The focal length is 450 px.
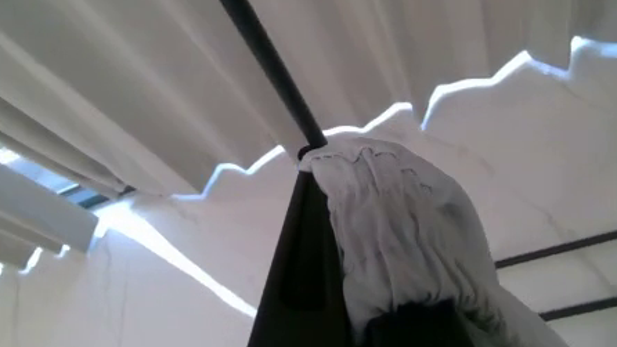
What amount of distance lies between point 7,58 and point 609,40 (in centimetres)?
162.5

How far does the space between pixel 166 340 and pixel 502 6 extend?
1.360 m

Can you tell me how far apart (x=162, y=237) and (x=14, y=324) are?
0.680 m

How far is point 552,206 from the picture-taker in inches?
44.87

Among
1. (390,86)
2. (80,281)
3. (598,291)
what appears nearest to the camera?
(598,291)

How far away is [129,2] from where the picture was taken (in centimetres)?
104.5

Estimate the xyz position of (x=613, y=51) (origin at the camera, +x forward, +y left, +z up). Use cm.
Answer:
(128.9, -86.5, 34.5)

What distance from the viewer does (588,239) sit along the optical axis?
3.491ft

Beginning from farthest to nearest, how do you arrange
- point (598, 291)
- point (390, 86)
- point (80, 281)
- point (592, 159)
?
1. point (80, 281)
2. point (390, 86)
3. point (592, 159)
4. point (598, 291)

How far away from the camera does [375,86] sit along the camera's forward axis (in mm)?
1382

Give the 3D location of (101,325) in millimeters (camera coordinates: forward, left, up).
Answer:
(1488, 699, -516)

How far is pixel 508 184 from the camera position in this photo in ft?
3.982

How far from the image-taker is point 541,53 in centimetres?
131.2

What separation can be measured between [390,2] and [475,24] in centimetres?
26.4

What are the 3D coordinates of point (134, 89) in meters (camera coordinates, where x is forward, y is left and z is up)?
(1.263, 0.491, 0.239)

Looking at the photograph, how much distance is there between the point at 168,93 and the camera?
127.7 cm

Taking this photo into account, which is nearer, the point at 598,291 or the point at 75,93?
the point at 598,291

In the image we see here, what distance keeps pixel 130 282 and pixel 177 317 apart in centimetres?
25.8

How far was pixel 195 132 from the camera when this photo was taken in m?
1.435

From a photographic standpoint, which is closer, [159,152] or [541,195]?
[541,195]

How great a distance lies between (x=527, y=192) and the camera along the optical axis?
46.57 inches

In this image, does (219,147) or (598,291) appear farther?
(219,147)

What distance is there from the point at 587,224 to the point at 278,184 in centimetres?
88.5
